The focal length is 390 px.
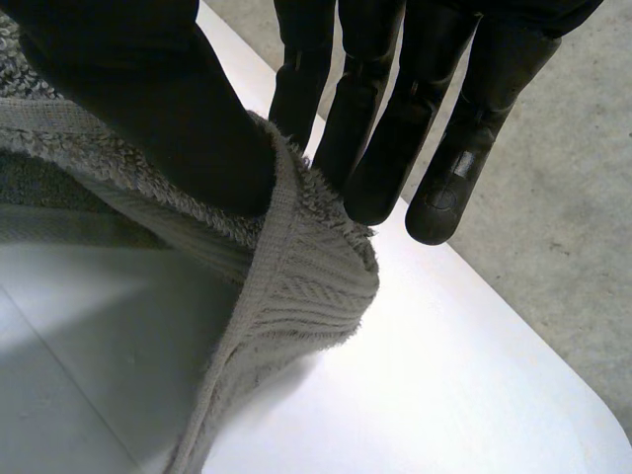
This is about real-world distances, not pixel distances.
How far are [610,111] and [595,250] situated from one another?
0.182 m

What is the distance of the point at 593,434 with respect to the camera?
47.4cm

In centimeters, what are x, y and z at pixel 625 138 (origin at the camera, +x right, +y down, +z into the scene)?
(39.4, -12.0, 48.5)

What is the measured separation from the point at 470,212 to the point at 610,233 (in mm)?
178

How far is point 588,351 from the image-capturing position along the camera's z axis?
558 millimetres

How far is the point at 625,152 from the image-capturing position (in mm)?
488

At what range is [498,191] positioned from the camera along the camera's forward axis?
0.560 meters

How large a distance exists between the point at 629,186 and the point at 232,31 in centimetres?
64.7

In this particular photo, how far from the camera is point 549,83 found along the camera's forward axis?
0.505 meters

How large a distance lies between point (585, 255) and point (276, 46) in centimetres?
57.1

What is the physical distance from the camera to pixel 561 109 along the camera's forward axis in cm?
50.6

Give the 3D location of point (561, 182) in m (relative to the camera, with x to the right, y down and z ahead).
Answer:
(0.338, -0.070, 0.524)

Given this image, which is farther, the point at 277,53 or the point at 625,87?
the point at 277,53

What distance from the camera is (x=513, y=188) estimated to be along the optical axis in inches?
21.67

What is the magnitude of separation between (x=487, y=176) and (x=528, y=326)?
230 millimetres

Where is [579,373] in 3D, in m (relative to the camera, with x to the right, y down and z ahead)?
(0.392, 0.206, 0.566)

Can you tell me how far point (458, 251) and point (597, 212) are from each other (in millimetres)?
186

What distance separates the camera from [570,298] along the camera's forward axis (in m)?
0.552

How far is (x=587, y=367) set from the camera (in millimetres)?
562
